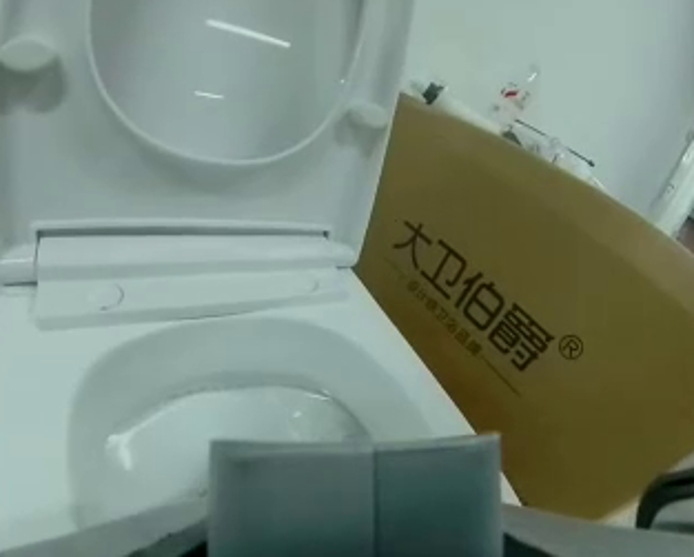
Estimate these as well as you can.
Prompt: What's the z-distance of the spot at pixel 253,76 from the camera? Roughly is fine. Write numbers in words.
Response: Thirty-two centimetres

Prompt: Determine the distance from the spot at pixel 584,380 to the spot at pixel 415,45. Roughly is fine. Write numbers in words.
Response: Sixty-nine centimetres

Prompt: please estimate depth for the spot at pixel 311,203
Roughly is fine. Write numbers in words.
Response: Thirty-eight centimetres

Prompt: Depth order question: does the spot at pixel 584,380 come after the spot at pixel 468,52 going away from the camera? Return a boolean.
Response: False

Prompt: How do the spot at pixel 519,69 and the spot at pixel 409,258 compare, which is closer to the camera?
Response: The spot at pixel 409,258

